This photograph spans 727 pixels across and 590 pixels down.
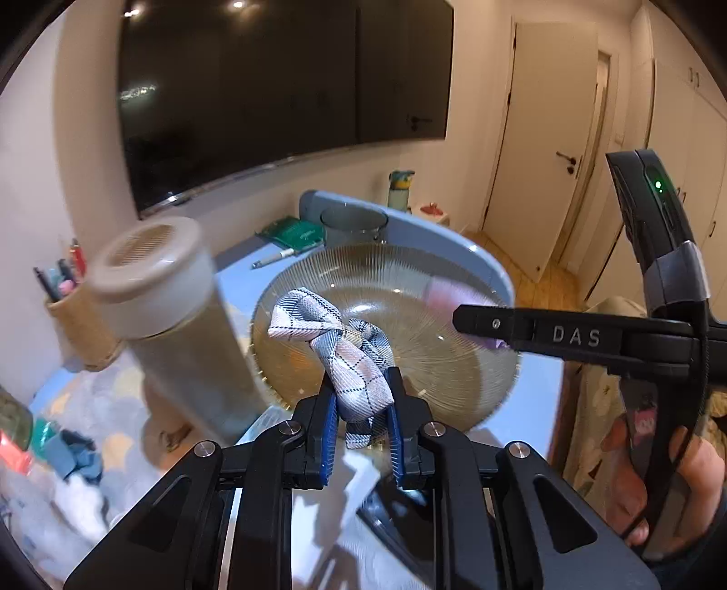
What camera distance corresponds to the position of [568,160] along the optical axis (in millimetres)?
1478

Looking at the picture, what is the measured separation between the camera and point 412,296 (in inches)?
14.03

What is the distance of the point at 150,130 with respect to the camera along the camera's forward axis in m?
0.193

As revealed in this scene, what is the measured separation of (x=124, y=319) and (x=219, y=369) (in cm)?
6.4

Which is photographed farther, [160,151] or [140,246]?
[160,151]

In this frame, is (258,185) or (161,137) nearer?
(161,137)

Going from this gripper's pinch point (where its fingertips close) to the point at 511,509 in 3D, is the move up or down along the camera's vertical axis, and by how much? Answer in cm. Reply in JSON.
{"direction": "down", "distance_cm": 1.7}

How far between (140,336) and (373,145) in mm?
584

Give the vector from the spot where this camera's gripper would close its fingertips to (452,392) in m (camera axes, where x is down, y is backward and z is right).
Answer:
(0.055, -0.126, 0.091)

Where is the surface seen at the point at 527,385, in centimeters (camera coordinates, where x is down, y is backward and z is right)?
(10.3, -29.2, 20.6)

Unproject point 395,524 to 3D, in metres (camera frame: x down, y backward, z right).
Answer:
(0.172, -0.164, 0.026)

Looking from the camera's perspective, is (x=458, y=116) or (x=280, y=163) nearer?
(x=280, y=163)

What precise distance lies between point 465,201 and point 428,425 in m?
1.785

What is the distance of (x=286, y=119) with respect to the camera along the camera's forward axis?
33.9cm

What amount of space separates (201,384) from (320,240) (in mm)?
393

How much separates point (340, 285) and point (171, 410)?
0.784ft

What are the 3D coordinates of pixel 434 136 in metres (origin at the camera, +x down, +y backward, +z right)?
(-0.534, -0.759, 0.236)

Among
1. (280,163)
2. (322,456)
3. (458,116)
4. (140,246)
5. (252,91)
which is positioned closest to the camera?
(322,456)

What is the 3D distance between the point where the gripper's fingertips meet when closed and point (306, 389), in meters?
0.127

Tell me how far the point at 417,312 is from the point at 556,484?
11.77 inches

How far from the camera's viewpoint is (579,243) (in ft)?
5.809

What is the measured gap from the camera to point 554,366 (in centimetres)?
31.2

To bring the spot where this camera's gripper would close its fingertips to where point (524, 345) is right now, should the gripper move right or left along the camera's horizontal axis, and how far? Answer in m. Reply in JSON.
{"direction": "right", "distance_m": 0.080}

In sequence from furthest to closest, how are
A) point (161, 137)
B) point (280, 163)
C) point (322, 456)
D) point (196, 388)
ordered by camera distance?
point (280, 163) → point (161, 137) → point (196, 388) → point (322, 456)

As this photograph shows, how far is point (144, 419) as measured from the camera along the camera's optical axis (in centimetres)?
21.2

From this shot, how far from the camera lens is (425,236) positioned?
0.430m

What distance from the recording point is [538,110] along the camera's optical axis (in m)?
1.442
